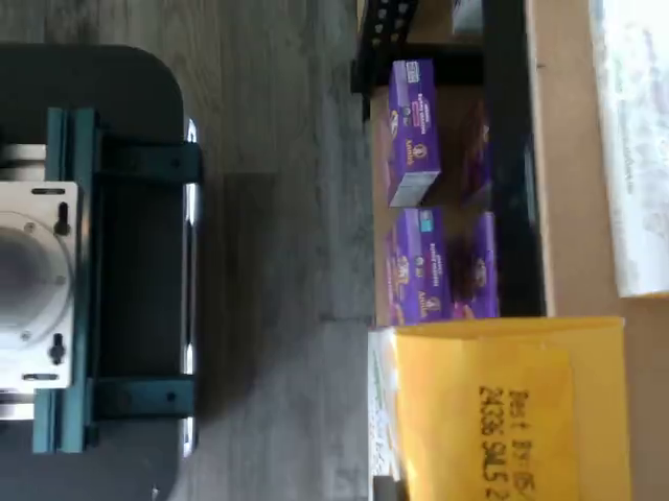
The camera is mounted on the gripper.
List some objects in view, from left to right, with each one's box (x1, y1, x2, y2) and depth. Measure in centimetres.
- black metal shelf rack: [351, 0, 546, 317], 33.3 cm
- purple box: [387, 59, 441, 207], 74.9 cm
- purple box: [387, 208, 453, 326], 72.7 cm
- purple box: [454, 212, 499, 318], 76.3 cm
- purple box: [461, 100, 492, 201], 85.9 cm
- white plastic package: [591, 0, 669, 296], 25.6 cm

